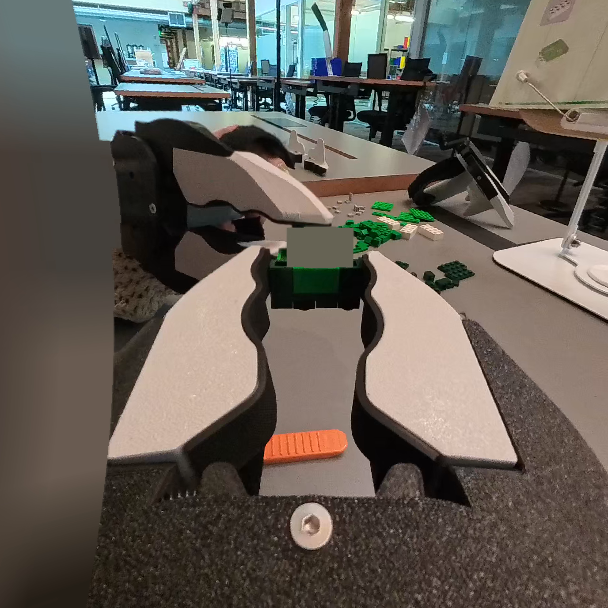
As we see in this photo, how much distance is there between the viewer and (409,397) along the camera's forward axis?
73 mm

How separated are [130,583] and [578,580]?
0.058 meters

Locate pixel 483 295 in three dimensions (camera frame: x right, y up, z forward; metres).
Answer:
(0.187, 0.011, 0.364)

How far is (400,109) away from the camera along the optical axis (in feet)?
10.891

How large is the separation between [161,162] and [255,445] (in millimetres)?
171

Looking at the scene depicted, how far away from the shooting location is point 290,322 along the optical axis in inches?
12.61

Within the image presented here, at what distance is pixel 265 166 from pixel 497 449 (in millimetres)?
143

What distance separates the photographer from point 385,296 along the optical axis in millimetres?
100

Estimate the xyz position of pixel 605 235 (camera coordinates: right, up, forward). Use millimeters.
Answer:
(1916, 447, 2168)

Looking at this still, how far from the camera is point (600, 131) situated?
1.065 ft

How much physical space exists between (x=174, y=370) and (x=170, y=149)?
0.486 feet

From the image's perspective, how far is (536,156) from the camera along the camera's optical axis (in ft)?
11.456

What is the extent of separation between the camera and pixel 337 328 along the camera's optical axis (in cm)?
31.5

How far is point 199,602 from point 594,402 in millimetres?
301

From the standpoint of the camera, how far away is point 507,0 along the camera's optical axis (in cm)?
370.3

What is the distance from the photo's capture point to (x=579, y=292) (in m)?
0.365

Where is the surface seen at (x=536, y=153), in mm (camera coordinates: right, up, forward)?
(2397, 1569, 3476)
